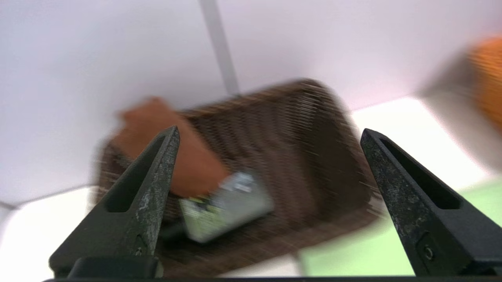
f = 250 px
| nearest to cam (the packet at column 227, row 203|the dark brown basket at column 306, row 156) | The packet |
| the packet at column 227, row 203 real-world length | 10.9 cm |
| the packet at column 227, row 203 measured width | 5.2 cm |
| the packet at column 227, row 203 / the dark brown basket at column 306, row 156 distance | 13.3 cm |
